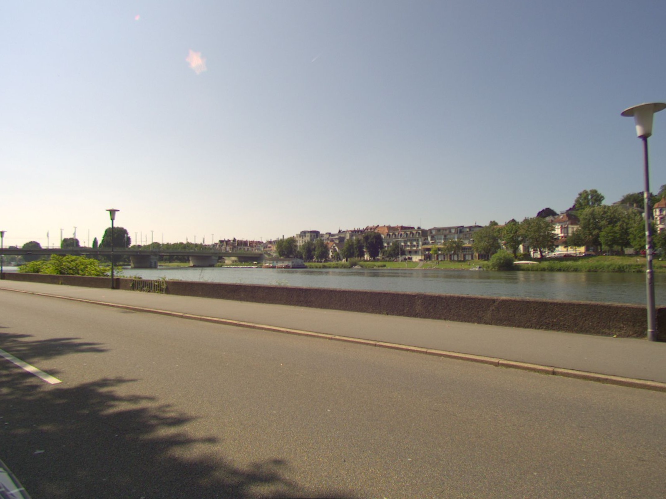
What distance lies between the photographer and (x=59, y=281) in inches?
983

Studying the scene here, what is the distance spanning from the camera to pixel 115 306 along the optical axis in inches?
544

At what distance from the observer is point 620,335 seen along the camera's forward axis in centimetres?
771

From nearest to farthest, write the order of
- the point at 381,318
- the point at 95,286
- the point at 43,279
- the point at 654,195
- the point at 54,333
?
the point at 654,195
the point at 54,333
the point at 381,318
the point at 95,286
the point at 43,279

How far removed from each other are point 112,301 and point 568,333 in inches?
572

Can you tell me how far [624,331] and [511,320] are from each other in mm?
1866

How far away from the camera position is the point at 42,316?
11.3 meters

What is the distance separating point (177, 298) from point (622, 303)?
14290 mm

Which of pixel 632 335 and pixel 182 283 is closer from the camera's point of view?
pixel 632 335

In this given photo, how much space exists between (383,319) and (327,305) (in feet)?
6.91

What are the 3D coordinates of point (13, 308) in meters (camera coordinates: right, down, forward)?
(-10.59, 1.92, 13.25)

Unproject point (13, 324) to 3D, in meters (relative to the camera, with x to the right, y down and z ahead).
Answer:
(-7.73, 1.77, 9.68)

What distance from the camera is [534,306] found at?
8.57 meters

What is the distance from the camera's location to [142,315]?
39.2 ft

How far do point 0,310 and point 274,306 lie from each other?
8.70 m

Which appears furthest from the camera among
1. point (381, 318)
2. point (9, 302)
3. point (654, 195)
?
point (9, 302)

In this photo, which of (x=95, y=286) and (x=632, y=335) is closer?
(x=632, y=335)

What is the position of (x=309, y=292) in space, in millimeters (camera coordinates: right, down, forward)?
(-707, 1224, 12255)

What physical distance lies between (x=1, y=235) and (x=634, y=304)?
136ft

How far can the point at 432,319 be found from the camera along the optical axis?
32.3ft

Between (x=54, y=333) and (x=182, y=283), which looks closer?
(x=54, y=333)

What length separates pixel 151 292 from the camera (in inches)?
702

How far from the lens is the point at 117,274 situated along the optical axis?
79.3 feet
